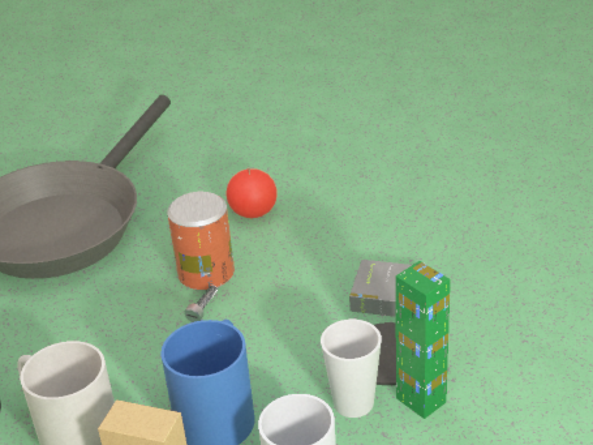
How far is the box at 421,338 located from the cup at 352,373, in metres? about 0.09m
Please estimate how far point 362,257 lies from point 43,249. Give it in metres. about 0.43m
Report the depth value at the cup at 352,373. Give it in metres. about 1.09m
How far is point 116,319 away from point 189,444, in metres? about 0.25m
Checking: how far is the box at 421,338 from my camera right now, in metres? about 1.06m
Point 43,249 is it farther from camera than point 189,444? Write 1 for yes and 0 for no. 1
